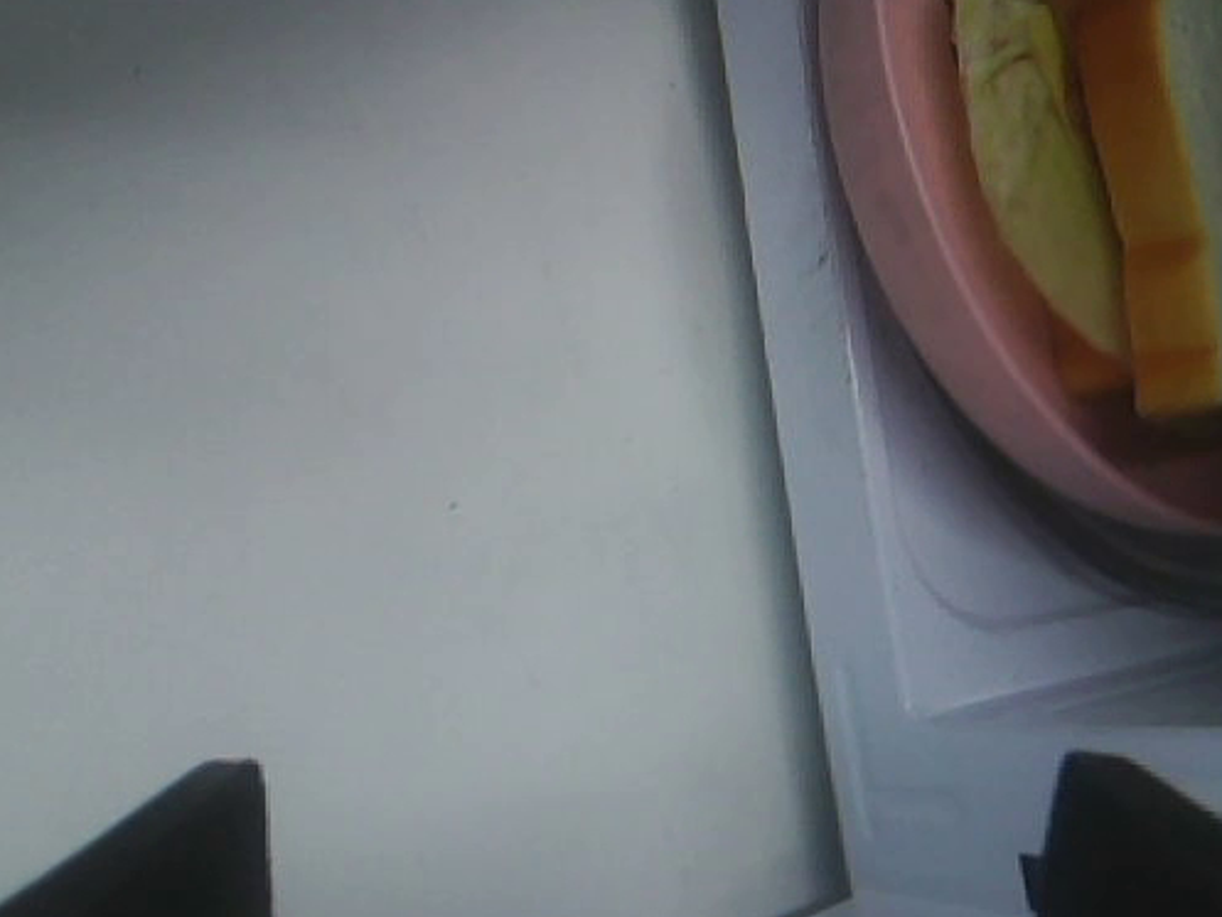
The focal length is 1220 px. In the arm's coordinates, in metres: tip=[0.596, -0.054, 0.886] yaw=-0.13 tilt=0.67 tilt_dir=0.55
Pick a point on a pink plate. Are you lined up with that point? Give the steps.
Pink plate: pixel (972, 315)
Spot straight below the gripper: (252, 708)
Offset right in the picture ~ 0.115 m
Offset up in the picture ~ 0.078 m
Picture right, in the arm's axes = (cos(yaw), sin(yaw)) = (cos(-0.13), sin(-0.13)) = (0.992, -0.130)
Picture up, in the arm's axes = (-sin(yaw), cos(yaw)) = (0.130, 0.992)
Move = offset right * picture right + offset up * picture up = 0.115 * (0.992, -0.130) + 0.078 * (0.130, 0.992) = (0.124, 0.062) m
Target = tip + move = (0.596, -0.054) + (0.124, 0.062) = (0.720, 0.008) m
Distance to move = sqrt(0.124**2 + 0.062**2) = 0.139 m
Lined up (within 0.02 m)? 0.139 >= 0.02, so no
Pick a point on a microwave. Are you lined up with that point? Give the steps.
Microwave: pixel (999, 630)
Spot straight below the gripper: (252, 708)
Offset right in the picture ~ 0.160 m
Offset up in the picture ~ 0.014 m
Picture right, in the arm's axes = (cos(yaw), sin(yaw)) = (cos(-0.13), sin(-0.13)) = (0.992, -0.130)
Picture up, in the arm's axes = (-sin(yaw), cos(yaw)) = (0.130, 0.992)
Move = offset right * picture right + offset up * picture up = 0.160 * (0.992, -0.130) + 0.014 * (0.130, 0.992) = (0.161, -0.007) m
Target = tip + move = (0.596, -0.054) + (0.161, -0.007) = (0.757, -0.061) m
Distance to move = sqrt(0.161**2 + (-0.007)**2) = 0.161 m
Lined up (within 0.02 m)? 0.161 >= 0.02, so no
